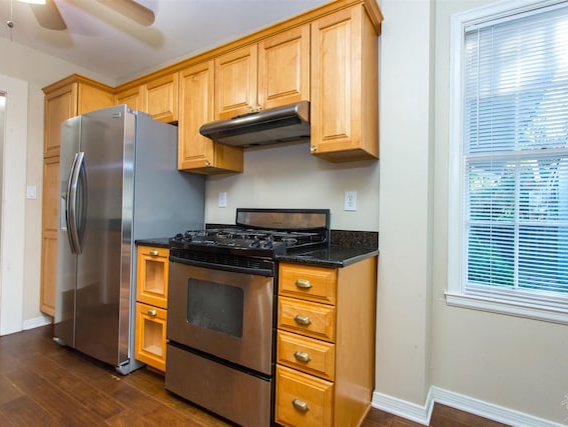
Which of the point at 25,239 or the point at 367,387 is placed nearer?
the point at 367,387

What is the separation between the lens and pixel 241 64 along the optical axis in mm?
2083

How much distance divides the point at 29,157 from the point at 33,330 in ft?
5.47

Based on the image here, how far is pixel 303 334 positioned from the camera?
1.38 meters

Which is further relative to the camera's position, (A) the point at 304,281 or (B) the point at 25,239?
(B) the point at 25,239

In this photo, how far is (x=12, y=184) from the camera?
2.81m

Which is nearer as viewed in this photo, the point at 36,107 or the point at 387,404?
the point at 387,404

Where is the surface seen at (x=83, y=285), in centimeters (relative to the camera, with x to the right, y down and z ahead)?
(-153, 55, 228)

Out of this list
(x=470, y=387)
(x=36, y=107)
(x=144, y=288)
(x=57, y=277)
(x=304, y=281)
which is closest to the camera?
(x=304, y=281)

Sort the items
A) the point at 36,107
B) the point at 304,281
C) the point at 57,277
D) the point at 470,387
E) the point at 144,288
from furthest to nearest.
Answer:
the point at 36,107, the point at 57,277, the point at 144,288, the point at 470,387, the point at 304,281

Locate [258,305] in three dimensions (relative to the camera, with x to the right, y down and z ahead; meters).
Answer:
(-0.13, 0.47, 1.48)

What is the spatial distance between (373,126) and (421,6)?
0.71m

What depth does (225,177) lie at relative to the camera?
2.65 m

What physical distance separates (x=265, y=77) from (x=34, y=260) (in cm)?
290

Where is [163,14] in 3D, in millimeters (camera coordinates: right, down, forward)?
(-944, -1565, 2309)

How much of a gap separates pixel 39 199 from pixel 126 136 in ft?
5.43

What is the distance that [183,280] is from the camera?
1810 mm

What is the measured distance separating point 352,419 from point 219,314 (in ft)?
2.93

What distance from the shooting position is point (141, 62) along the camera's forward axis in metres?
3.16

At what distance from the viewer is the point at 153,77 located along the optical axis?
8.61 feet

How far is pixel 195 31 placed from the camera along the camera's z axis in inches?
101

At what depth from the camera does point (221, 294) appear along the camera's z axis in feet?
5.36

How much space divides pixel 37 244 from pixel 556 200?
4.21 metres
